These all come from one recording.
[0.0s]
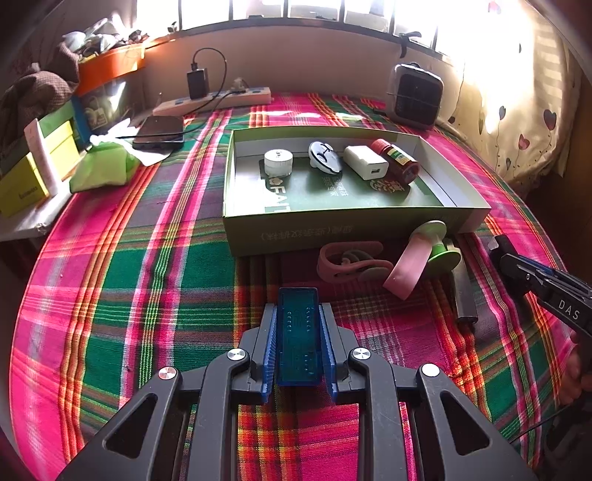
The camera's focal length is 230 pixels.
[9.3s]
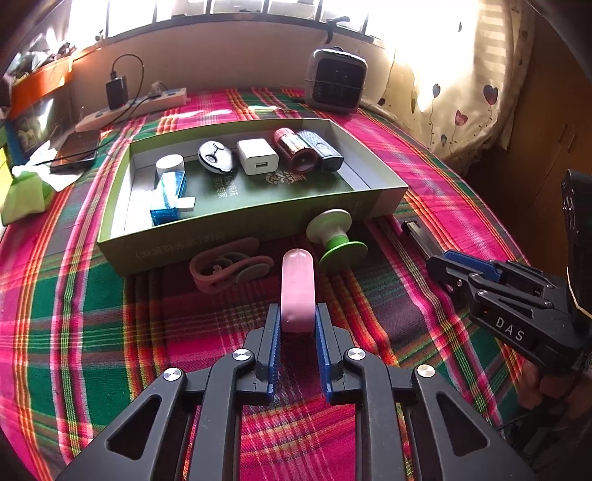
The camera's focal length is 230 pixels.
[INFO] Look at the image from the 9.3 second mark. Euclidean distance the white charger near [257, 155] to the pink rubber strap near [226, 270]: 120 mm
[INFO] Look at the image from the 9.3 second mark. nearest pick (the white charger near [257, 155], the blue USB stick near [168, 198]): The blue USB stick
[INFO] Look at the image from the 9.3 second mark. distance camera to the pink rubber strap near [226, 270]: 123 mm
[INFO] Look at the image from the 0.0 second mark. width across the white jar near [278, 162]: 27 mm
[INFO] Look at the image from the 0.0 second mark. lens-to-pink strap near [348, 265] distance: 131 mm
